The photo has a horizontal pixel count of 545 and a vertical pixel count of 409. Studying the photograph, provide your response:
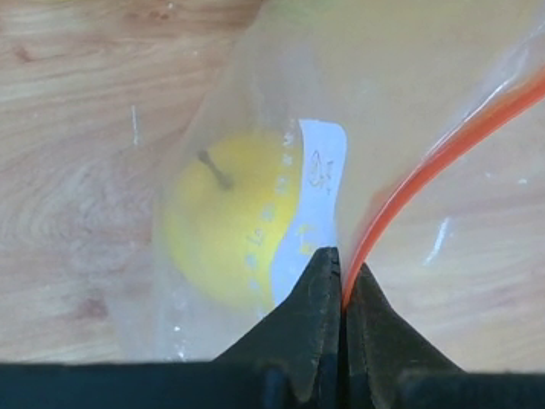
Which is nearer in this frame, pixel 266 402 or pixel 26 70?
pixel 266 402

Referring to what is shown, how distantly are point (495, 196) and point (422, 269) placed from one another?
69 millimetres

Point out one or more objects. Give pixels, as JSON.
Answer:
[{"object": "zipper", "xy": [542, 77]}]

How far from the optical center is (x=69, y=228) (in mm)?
340

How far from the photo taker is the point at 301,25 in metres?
0.346

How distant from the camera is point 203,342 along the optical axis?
0.354 metres

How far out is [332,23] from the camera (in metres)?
0.347

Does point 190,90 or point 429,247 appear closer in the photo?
point 190,90

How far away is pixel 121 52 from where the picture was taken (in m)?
0.335

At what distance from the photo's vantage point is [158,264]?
1.144ft

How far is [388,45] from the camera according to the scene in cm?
34.9

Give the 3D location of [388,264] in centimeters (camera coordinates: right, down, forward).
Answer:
(7.3, 3.8, 36.9)

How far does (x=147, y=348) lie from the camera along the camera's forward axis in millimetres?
353

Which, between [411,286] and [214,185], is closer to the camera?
[214,185]

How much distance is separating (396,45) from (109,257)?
0.206 meters

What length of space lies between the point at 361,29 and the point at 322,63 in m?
0.031

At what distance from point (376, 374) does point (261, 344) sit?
20 mm

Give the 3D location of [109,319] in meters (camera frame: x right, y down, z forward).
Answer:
(-0.091, 0.065, 0.348)
